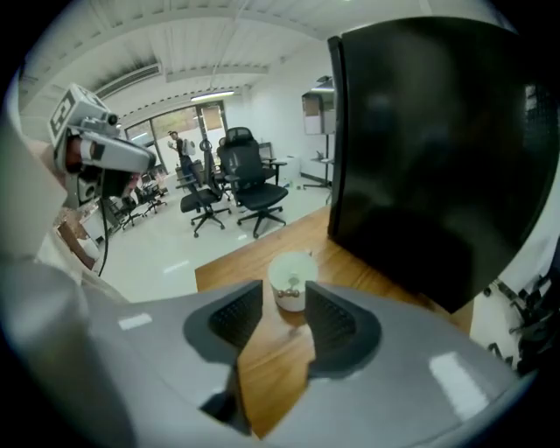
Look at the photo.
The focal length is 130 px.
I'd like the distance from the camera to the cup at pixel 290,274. 0.20 m
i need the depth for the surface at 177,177 3.28 m
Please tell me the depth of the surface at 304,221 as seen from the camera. 0.46 m
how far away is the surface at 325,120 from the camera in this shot 1.50 m
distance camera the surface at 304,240 0.39 m
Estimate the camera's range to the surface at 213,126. 3.86 m
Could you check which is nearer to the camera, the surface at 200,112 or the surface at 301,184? the surface at 301,184
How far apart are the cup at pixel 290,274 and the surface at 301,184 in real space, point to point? 2.59 m
